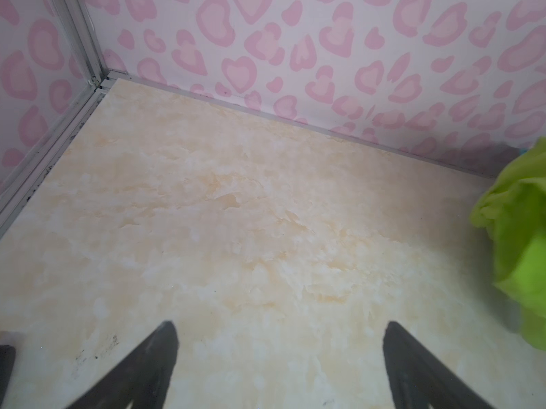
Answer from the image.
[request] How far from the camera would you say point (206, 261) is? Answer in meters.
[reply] about 0.338 metres
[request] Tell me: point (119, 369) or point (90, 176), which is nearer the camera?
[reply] point (119, 369)
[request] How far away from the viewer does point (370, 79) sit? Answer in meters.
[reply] about 0.468 metres
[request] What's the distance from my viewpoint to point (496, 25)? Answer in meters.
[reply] about 0.381 metres
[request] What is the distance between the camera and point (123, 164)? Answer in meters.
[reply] about 0.382 metres
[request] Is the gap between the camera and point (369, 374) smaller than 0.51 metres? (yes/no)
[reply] yes
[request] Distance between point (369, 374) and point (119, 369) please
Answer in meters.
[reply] about 0.347 metres
